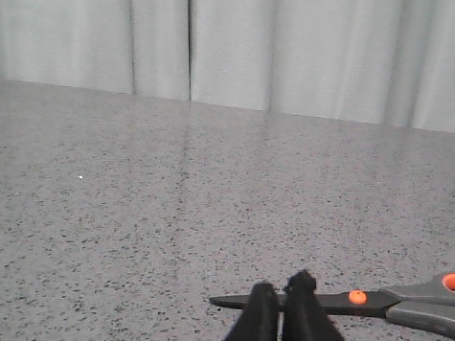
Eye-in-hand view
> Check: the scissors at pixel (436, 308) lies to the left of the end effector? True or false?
false
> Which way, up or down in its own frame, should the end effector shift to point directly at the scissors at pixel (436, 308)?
The gripper should go down.
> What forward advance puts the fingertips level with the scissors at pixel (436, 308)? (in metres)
0.122 m or so.
